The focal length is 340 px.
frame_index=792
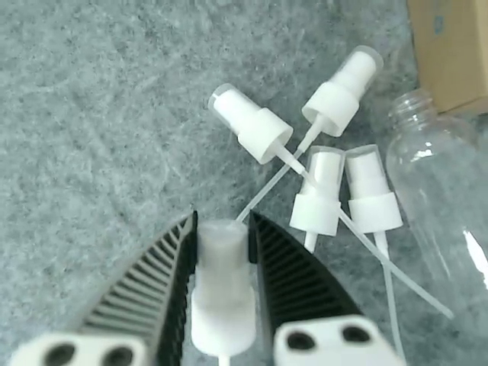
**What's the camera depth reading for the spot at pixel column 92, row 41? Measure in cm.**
18.0 cm

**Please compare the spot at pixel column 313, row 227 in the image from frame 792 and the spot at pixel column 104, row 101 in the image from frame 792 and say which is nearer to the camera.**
the spot at pixel column 313, row 227 in the image from frame 792

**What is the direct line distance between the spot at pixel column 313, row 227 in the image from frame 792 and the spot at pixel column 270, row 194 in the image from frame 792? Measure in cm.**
3.0 cm

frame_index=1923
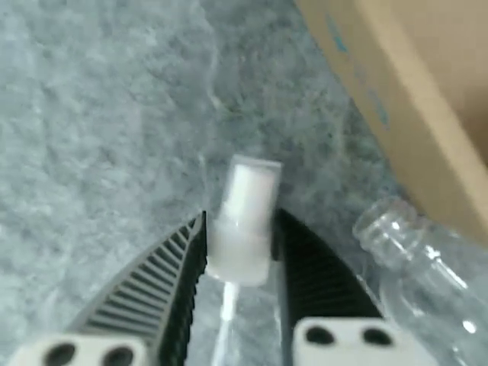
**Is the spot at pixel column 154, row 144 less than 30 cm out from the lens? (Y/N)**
Y

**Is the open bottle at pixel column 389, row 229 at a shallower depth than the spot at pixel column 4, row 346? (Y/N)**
Y

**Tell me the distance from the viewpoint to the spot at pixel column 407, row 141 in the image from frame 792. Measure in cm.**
16.7 cm

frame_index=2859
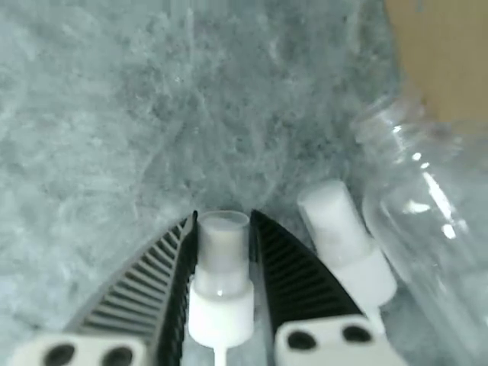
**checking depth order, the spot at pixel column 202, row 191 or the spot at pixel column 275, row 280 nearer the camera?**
the spot at pixel column 275, row 280

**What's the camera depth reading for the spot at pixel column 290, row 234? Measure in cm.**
11.6 cm

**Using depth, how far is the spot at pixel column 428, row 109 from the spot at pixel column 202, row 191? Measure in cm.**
7.4 cm

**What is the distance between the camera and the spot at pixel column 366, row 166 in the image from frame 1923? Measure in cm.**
11.9 cm

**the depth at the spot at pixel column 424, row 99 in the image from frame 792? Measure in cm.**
16.4 cm

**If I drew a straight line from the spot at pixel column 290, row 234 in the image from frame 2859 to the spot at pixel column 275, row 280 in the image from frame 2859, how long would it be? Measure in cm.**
2.3 cm

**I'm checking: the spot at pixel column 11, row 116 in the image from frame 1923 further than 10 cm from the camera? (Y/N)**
Y

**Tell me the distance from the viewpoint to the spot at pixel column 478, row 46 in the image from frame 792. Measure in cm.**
13.1 cm

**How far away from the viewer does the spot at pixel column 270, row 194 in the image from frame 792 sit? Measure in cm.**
17.3 cm

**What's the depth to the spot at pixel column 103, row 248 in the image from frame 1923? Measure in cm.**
13.7 cm

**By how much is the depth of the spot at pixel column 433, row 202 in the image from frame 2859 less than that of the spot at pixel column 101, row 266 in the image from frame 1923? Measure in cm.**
2.0 cm

